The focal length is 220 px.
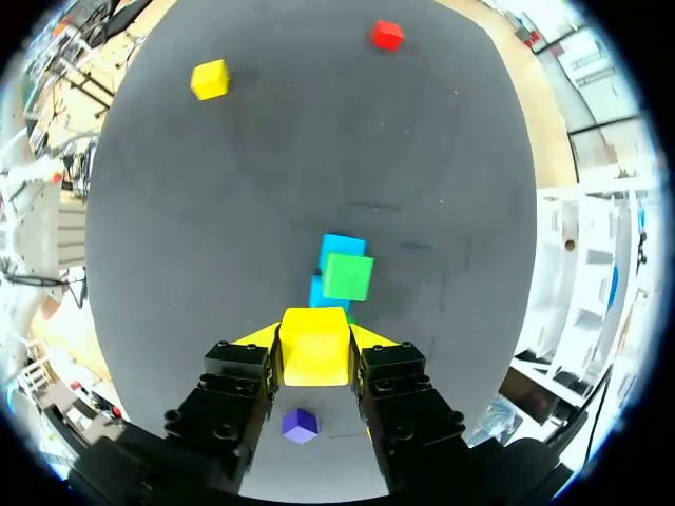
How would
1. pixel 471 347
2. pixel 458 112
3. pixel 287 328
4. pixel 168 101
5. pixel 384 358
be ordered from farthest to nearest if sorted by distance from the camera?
pixel 471 347
pixel 458 112
pixel 168 101
pixel 287 328
pixel 384 358

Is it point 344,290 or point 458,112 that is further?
point 458,112

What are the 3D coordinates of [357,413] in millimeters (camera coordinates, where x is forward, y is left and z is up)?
(217, -42, -209)

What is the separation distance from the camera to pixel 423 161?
0.206 m

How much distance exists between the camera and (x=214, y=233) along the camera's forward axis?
0.191 meters

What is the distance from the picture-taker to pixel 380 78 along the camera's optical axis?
0.641 feet

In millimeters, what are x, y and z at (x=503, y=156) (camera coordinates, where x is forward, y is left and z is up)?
(217, -252, 125)

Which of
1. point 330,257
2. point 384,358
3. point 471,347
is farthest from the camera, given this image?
point 471,347

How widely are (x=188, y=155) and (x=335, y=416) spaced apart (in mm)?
340

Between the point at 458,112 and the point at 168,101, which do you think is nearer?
the point at 168,101

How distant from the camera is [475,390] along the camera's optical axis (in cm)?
23.8

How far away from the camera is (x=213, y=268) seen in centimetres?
19.2

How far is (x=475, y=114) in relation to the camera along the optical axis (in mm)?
210

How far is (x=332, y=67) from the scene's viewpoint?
0.622ft

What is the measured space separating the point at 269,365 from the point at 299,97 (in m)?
0.227

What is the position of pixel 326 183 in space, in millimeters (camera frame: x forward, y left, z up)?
(198, -3, 56)

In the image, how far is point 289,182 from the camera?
19.5 cm

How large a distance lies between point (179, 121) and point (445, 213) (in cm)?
30.6

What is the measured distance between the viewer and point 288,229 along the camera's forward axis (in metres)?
0.197

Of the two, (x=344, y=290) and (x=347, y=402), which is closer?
(x=344, y=290)

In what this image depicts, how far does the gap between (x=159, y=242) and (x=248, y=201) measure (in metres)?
0.107

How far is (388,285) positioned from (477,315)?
0.467 feet

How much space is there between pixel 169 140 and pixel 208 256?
0.137 metres
